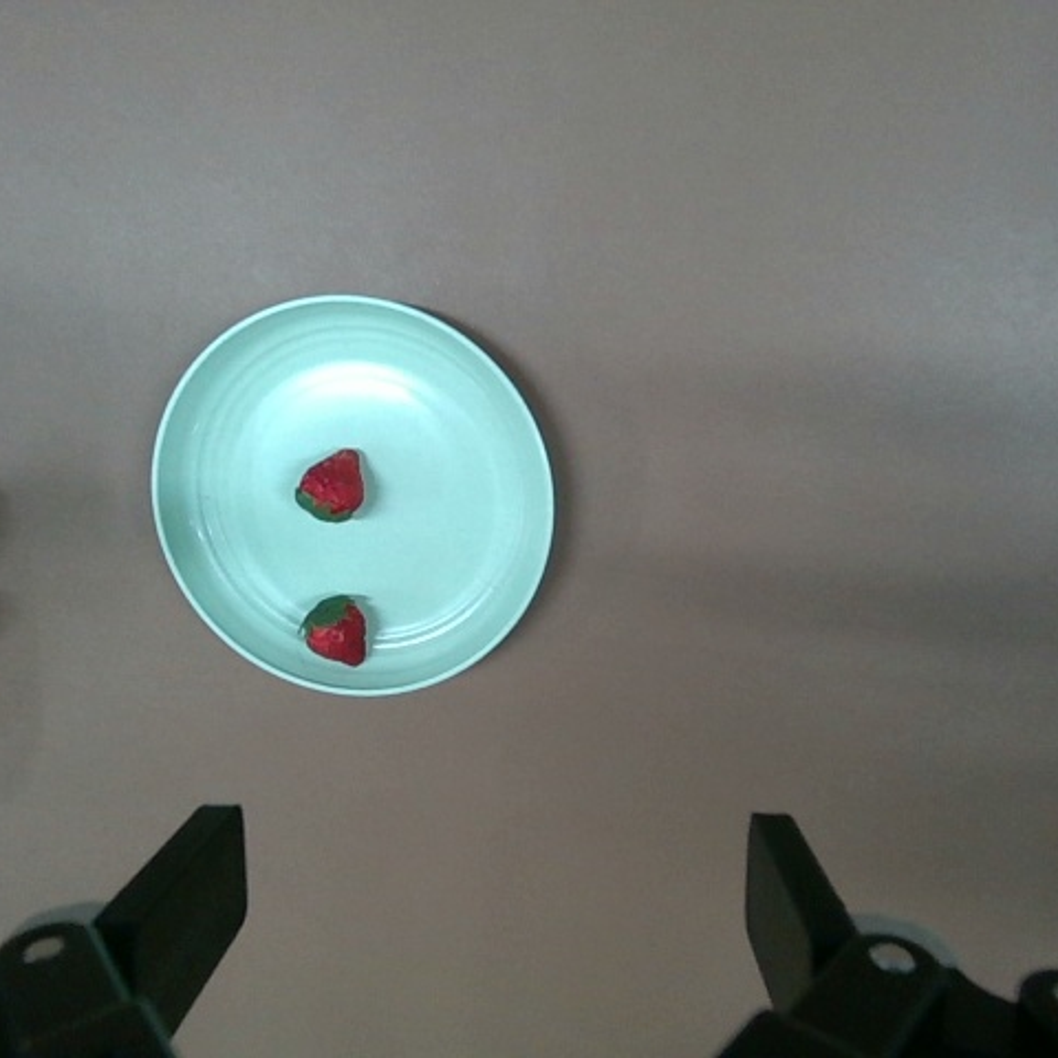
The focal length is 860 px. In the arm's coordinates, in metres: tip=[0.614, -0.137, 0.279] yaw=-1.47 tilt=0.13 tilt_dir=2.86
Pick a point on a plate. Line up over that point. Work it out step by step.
Plate: pixel (439, 556)
Going straight down, the gripper lands at: (557, 547)
Gap right in the picture: about -0.060 m
Gap up in the picture: about -0.004 m
Picture right, in the arm's axes = (cos(yaw), sin(yaw)) = (cos(-1.47), sin(-1.47)) = (0.101, -0.995)
Picture up, in the arm's axes = (-sin(yaw), cos(yaw)) = (0.995, 0.101)
Move = gap right * picture right + gap up * picture up = -0.060 * (0.101, -0.995) + (-0.004) * (0.995, 0.101) = (-0.010, 0.059) m
Target = tip + move = (0.614, -0.137) + (-0.010, 0.059) = (0.604, -0.078) m
Length of the move = sqrt((-0.010)^2 + 0.059^2) = 0.060 m
Lined up before the move (within 0.02 m)? 0.060 >= 0.02, so no
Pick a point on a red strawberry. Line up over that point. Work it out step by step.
Red strawberry: pixel (331, 486)
Going straight down, the gripper lands at: (557, 547)
Gap right in the picture: about -0.106 m
Gap up in the picture: about 0.037 m
Picture right, in the arm's axes = (cos(yaw), sin(yaw)) = (cos(-1.47), sin(-1.47)) = (0.101, -0.995)
Picture up, in the arm's axes = (-sin(yaw), cos(yaw)) = (0.995, 0.101)
Move = gap right * picture right + gap up * picture up = -0.106 * (0.101, -0.995) + 0.037 * (0.995, 0.101) = (0.026, 0.109) m
Target = tip + move = (0.614, -0.137) + (0.026, 0.109) = (0.640, -0.028) m
Length of the move = sqrt(0.026^2 + 0.109^2) = 0.112 m
Lined up before the move (within 0.02 m)? 0.112 >= 0.02, so no
